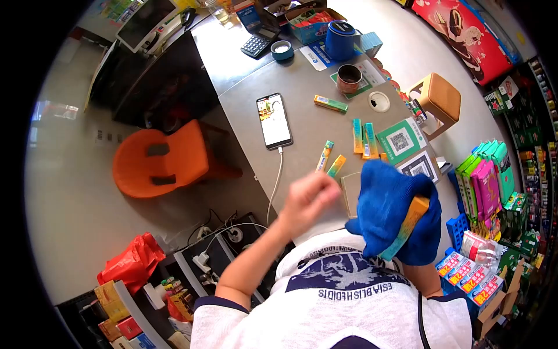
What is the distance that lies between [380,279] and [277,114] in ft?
1.452

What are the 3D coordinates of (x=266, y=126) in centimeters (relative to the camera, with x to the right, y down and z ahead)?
(-8.4, -15.9, 46.4)

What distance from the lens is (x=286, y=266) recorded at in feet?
1.295

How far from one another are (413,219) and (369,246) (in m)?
0.059

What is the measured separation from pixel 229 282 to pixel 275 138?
1.177ft

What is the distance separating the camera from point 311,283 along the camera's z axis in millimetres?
208

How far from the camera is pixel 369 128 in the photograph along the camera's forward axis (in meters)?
0.406

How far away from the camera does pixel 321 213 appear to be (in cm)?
25.2

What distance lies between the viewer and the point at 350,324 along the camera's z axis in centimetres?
15.1

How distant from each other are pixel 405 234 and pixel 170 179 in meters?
1.083

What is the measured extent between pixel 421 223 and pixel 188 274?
684 mm

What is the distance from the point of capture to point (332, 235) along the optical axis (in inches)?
16.63

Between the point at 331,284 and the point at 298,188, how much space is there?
13.9 cm

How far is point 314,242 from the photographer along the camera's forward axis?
1.346ft

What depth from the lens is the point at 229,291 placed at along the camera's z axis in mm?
285

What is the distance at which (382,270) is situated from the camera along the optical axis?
0.208m

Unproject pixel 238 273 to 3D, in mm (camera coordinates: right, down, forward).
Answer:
(-108, 163, 286)

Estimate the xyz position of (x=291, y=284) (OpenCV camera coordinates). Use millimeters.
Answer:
(-7, 135, 216)
